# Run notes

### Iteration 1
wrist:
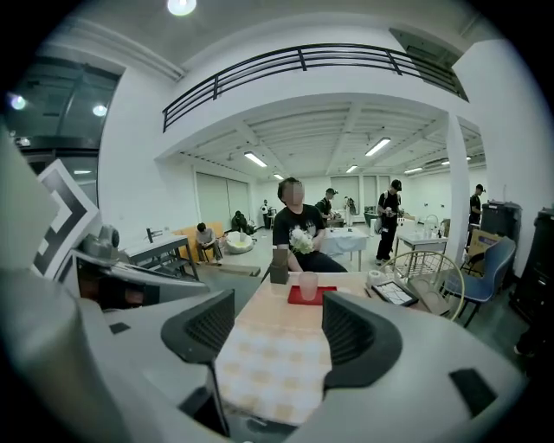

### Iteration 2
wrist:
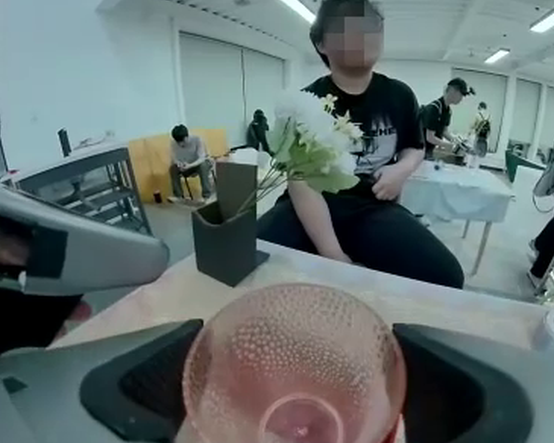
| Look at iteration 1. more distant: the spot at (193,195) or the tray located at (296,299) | the spot at (193,195) |

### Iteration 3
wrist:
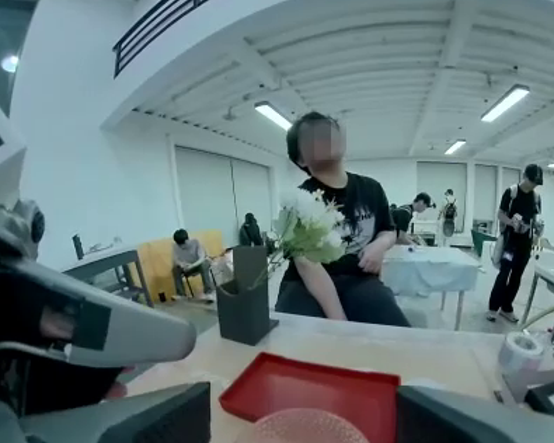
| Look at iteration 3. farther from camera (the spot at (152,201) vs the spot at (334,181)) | the spot at (152,201) |
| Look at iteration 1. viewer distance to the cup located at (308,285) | 452 mm |
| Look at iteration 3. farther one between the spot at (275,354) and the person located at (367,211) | the person located at (367,211) |
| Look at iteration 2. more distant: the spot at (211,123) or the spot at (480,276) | the spot at (211,123) |
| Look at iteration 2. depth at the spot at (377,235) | 584 mm |
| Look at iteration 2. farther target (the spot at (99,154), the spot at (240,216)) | the spot at (99,154) |
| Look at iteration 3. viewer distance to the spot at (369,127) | 4067 mm |
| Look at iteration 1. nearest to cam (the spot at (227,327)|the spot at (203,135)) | the spot at (227,327) |
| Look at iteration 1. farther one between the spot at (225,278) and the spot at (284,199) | the spot at (225,278) |
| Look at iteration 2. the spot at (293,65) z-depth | 4538 mm |
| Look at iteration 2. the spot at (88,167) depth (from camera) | 1139 mm |
